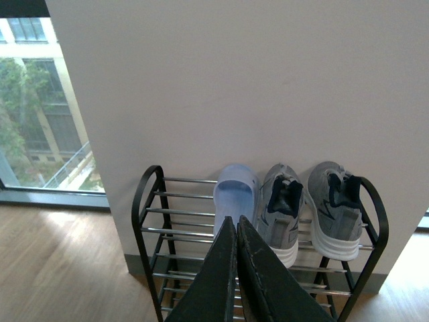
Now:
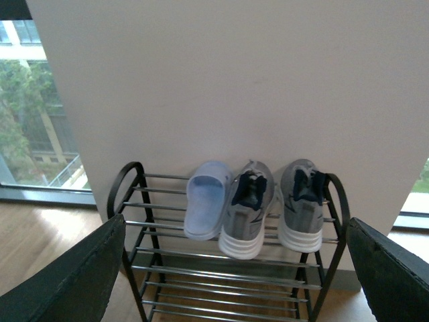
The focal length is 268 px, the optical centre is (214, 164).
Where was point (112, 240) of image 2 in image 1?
on the gripper
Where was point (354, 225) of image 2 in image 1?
on the gripper
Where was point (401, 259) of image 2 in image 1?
on the gripper
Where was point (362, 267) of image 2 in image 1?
on the gripper
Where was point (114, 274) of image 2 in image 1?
on the gripper
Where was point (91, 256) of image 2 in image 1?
on the gripper
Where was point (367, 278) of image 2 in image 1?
on the gripper
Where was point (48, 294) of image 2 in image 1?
on the gripper
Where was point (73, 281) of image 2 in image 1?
on the gripper
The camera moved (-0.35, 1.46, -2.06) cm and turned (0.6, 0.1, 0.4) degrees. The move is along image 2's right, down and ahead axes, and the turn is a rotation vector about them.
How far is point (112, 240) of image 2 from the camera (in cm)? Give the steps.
Same point in image 1: it moves with the camera, so can't triangulate
Depth by eye ≈ 8.7 cm
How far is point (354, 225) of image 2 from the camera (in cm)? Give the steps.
Same point in image 1: it moves with the camera, so can't triangulate
Depth by eye ≈ 9.6 cm
